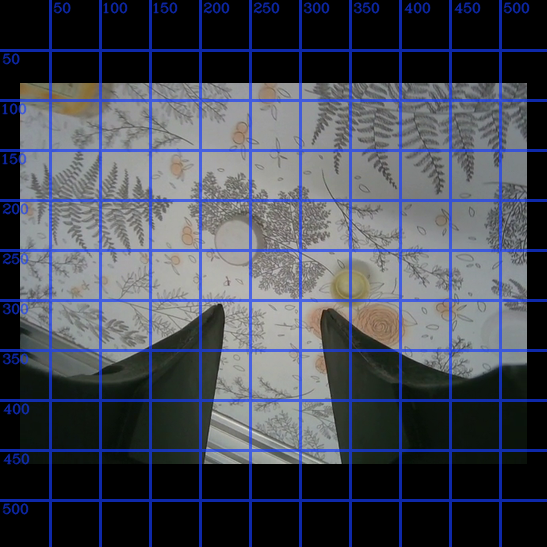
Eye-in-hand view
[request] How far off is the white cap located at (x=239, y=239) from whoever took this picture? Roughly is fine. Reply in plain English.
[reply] Seen from the camera, the white cap located at (x=239, y=239) lies at a depth of 250 mm.
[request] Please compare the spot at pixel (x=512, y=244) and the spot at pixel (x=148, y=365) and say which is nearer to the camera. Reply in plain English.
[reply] Comparing how far the spot at pixel (x=512, y=244) and the spot at pixel (x=148, y=365) are from the camera, the nearer is the spot at pixel (x=148, y=365).
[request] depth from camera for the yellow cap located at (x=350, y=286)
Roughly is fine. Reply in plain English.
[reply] The depth of the yellow cap located at (x=350, y=286) is 243 mm.
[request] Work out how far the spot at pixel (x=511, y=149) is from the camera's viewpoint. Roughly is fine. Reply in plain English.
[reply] Seen from the camera, the spot at pixel (x=511, y=149) lies at a depth of 199 mm.
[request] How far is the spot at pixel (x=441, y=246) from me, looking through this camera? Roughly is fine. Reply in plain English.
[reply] The spot at pixel (x=441, y=246) lies at roughly 224 mm from the camera.
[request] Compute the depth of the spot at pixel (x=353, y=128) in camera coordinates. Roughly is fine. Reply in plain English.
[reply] From where the picture was taken, the spot at pixel (x=353, y=128) is about 220 mm away.
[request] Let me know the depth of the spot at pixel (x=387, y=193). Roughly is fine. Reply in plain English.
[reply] The estimated depth of the spot at pixel (x=387, y=193) from the camera is 225 mm.
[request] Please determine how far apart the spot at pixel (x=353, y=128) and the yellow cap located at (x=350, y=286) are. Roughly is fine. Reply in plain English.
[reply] The Euclidean distance from the spot at pixel (x=353, y=128) to the yellow cap located at (x=350, y=286) measures 115 mm.
